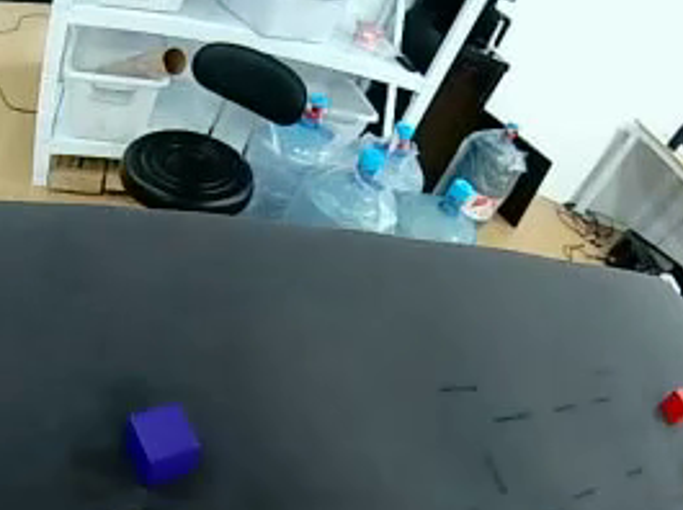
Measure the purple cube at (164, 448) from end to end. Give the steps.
Physical size ~ 3.8 cm
Edges: (150, 410), (175, 478)
Size in pixels = sqrt((175 - 150)**2 + (478 - 410)**2) = 72 px
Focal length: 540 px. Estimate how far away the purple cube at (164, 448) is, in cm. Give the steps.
Depth = focal length * physical size / size in pixels = 540 * 3.8 / 72 = 28.5 cm
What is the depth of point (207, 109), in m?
1.479
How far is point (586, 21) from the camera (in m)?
2.016
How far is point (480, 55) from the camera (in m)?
1.656
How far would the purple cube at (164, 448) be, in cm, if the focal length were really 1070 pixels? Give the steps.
Depth = focal length * physical size / size in pixels = 1070 * 3.8 / 72 = 56.5 cm
